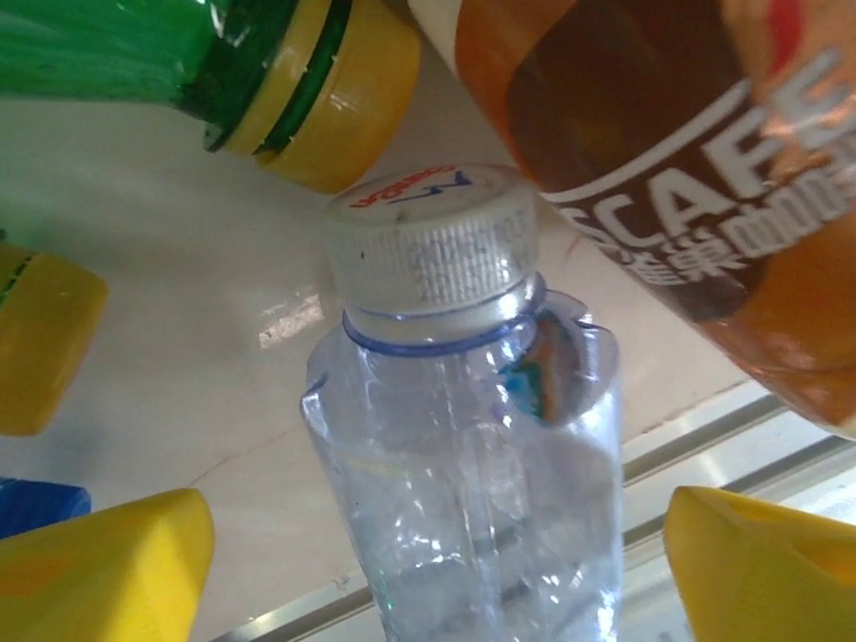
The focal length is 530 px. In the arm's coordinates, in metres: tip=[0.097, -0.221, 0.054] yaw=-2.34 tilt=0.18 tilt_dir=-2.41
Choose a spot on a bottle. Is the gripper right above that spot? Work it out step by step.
Bottle: at (459, 404)
Going straight down, the gripper lands at: (406, 392)
Gap right in the image ≈ 0.003 m
Gap up in the image ≈ 0.026 m, after correcting for the viewing angle (in raw pixels, the point is below the landing spot)
Image right, in the arm's axes = (cos(yaw), sin(yaw)) = (cos(-2.34), sin(-2.34)) = (-0.696, -0.718)
Image up, in the arm's axes = (-sin(yaw), cos(yaw)) = (0.718, -0.696)
Move = gap right * image right + gap up * image up = 0.003 * (-0.696, -0.718) + 0.026 * (0.718, -0.696) = (0.017, -0.020) m
Goal = tip + move = (0.097, -0.221) + (0.017, -0.020) = (0.114, -0.241) m
Distance to move = sqrt(0.017^2 + (-0.020)^2) = 0.026 m
Lined up (within 0.02 m)? 0.026 >= 0.02, so no
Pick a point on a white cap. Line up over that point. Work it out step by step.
White cap: at (432, 241)
Going straight down, the gripper lands at: (406, 392)
Gap right in the image ≈ -0.001 m
Gap up in the image ≈ 0.051 m
Image right, in the arm's axes = (cos(yaw), sin(yaw)) = (cos(-2.34), sin(-2.34)) = (-0.696, -0.718)
Image up, in the arm's axes = (-sin(yaw), cos(yaw)) = (0.718, -0.696)
Move = gap right * image right + gap up * image up = -0.001 * (-0.696, -0.718) + 0.051 * (0.718, -0.696) = (0.037, -0.035) m
Goal = tip + move = (0.097, -0.221) + (0.037, -0.035) = (0.134, -0.256) m
Distance to move = sqrt(0.037^2 + (-0.035)^2) = 0.051 m
Lined up already (within 0.02 m)? 0.051 >= 0.02, so no
